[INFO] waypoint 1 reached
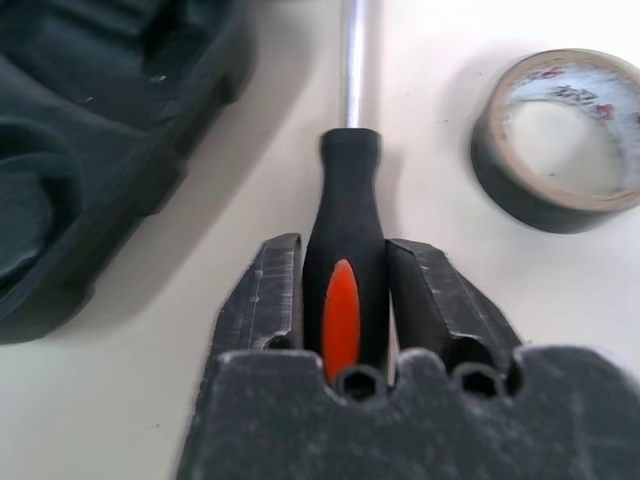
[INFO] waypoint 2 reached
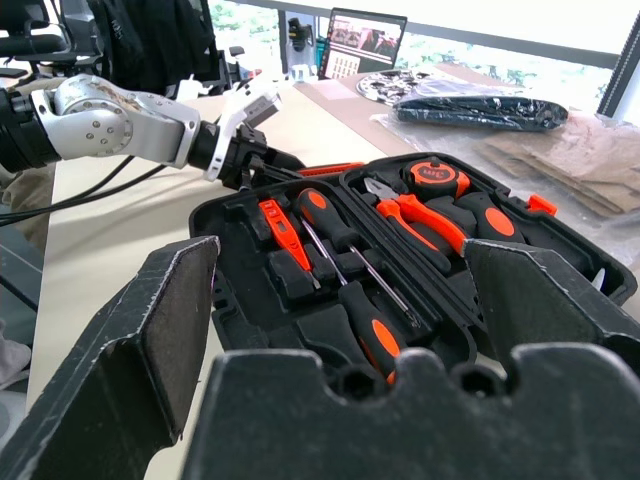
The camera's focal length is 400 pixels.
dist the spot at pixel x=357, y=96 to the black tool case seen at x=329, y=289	22 in.
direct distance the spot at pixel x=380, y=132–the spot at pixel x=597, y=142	11 in.
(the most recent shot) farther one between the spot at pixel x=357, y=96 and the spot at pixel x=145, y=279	The spot at pixel x=357, y=96.
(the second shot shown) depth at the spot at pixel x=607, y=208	15 in.
